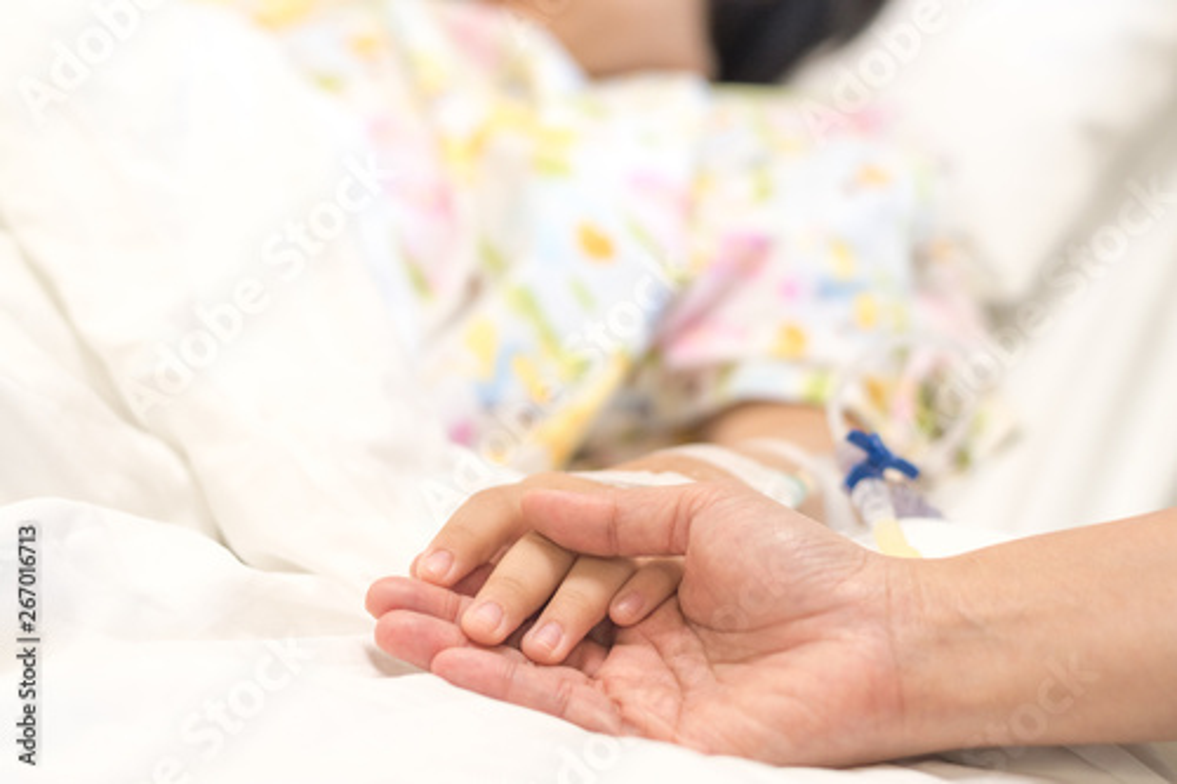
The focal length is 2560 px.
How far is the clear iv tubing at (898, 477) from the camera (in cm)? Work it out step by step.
Endpoints: (938, 345), (875, 550)
Real size ≈ 8.0 cm
Size in the image = √((938 − 875)² + (550 − 345)²) = 214 px
Depth = focal length × real size ÷ size in the image = 2560 × 8.0 ÷ 214 = 95.7 cm
